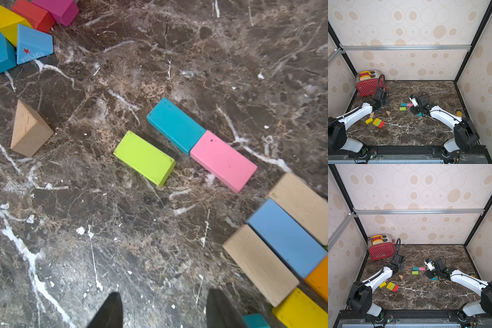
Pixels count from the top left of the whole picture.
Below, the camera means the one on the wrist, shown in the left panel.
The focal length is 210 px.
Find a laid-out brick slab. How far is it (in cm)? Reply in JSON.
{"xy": [285, 236], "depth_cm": 18.3}
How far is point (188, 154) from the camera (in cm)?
22.0
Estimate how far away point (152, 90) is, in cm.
25.0
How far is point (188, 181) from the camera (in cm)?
22.2
